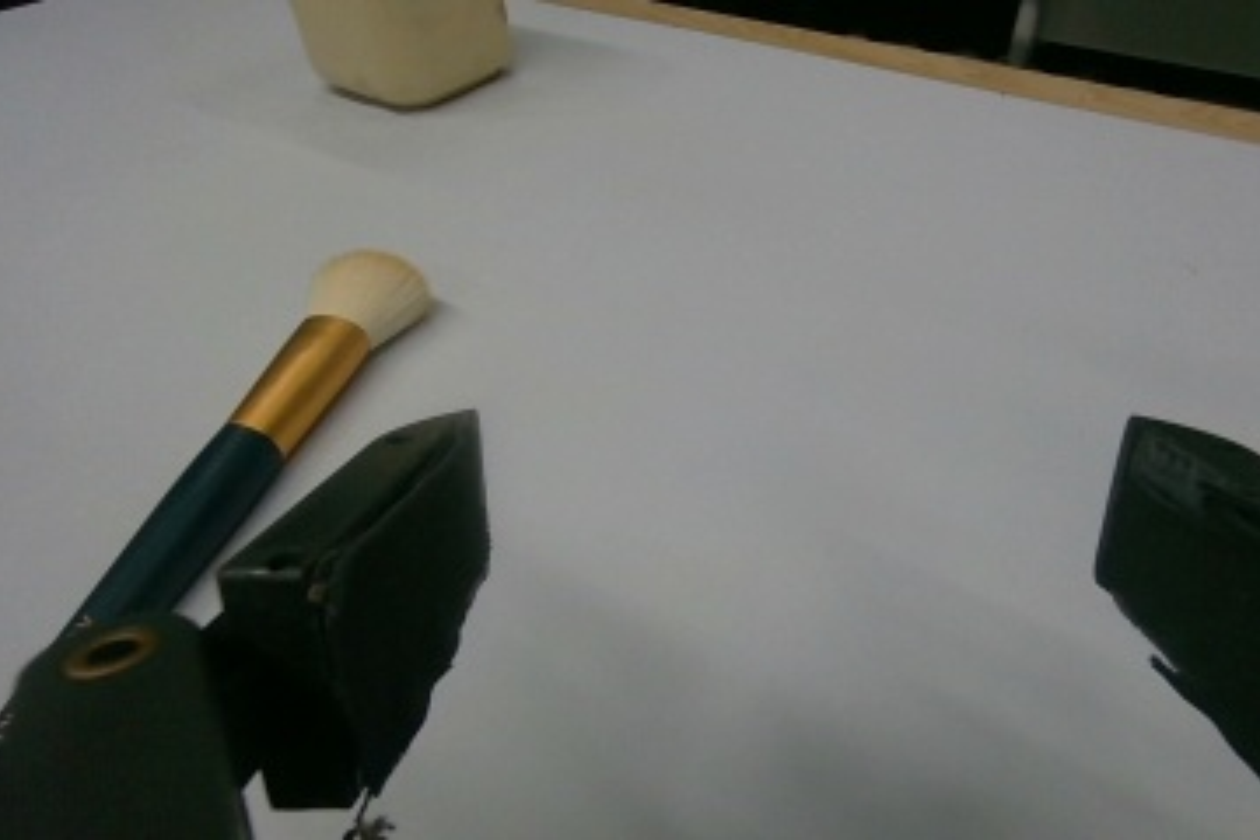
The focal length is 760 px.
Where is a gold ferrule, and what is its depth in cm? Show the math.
Pixel: (323, 355)
Edges: (274, 358), (330, 400)
Size in pixels = √((330 - 274)² + (400 - 358)²) = 70 px
Actual size ≈ 2.0 cm
Distance = focal length × actual size / size in pixels = 760 × 2.0 / 70 = 21.7 cm
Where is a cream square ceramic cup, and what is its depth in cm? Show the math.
Pixel: (404, 54)
Edges: (309, 54), (509, 54)
Size in pixels = 509 - 309 = 200 px
Actual size ≈ 9.6 cm
Distance = focal length × actual size / size in pixels = 760 × 9.6 / 200 = 36.5 cm
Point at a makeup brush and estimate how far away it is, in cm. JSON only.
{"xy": [369, 288], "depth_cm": 23.4}
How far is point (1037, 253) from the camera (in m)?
0.279
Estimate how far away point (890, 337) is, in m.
0.245
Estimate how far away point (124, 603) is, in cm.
16.6
